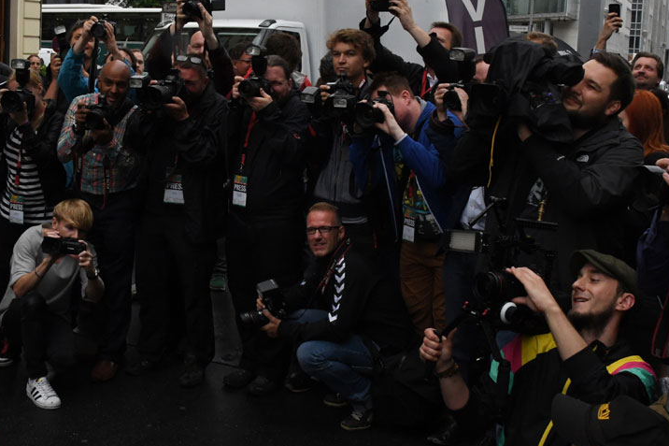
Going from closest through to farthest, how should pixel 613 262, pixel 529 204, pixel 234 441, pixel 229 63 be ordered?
pixel 613 262 < pixel 529 204 < pixel 234 441 < pixel 229 63

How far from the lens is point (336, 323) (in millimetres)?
4841

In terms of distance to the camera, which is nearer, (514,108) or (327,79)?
(514,108)

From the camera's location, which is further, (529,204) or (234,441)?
(234,441)

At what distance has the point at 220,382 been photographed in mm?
5397

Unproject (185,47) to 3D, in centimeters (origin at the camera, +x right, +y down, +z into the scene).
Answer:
(-128, -151, 747)

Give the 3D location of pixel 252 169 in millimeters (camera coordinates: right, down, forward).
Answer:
(-491, -321, 5263)

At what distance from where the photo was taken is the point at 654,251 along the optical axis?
130 inches

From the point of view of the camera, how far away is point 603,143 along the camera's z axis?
3.69 metres

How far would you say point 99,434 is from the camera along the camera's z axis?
15.0 ft

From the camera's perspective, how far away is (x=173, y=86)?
5.28 m

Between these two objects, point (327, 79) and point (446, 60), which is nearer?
point (446, 60)

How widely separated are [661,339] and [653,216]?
22.3 inches

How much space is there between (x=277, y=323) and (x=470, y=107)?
1799 mm

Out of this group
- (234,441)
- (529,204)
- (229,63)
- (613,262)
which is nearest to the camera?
(613,262)

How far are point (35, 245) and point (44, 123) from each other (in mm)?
943

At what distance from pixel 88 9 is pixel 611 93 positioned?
85.0 ft

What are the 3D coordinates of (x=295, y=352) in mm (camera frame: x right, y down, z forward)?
(-228, 749, 5200)

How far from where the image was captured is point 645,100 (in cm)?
512

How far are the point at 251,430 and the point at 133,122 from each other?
204cm

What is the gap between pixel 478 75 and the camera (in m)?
4.70

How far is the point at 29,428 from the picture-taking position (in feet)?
15.1

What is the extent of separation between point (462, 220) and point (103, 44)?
3.25 metres
